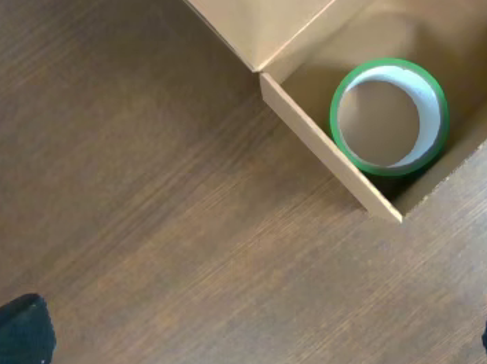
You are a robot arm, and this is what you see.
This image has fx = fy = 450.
Prompt: how far are the fingertips from the green tape roll?
A: 64.0 cm
B: 29.6 cm
C: 43.5 cm
Response: B

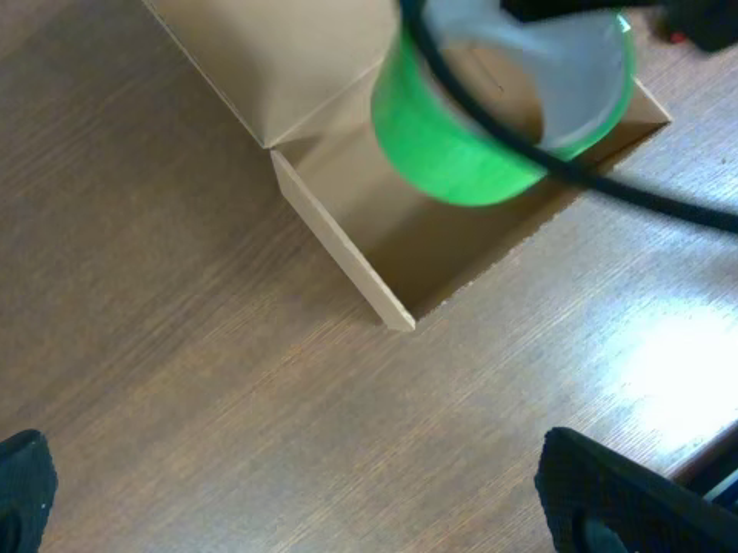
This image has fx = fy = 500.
Prompt: how far are the fingertips from the tape roll?
A: 2.0 cm
B: 9.1 cm
C: 4.2 cm
D: 19.5 cm
Response: D

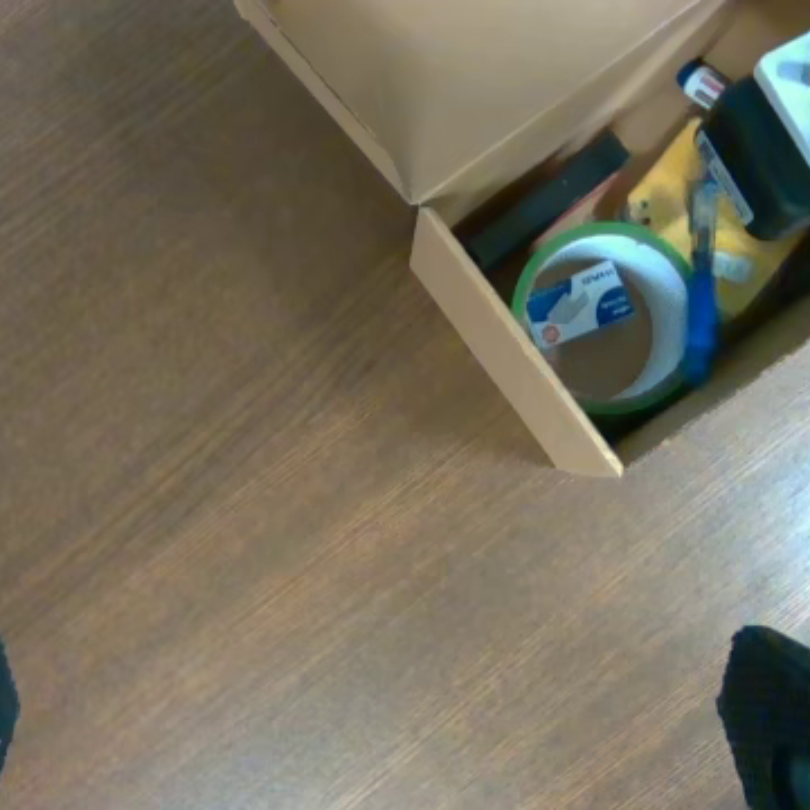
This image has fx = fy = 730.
Prompt: how far are the fingertips from the box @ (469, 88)?
A: 26.1 cm
B: 12.1 cm
Response: A

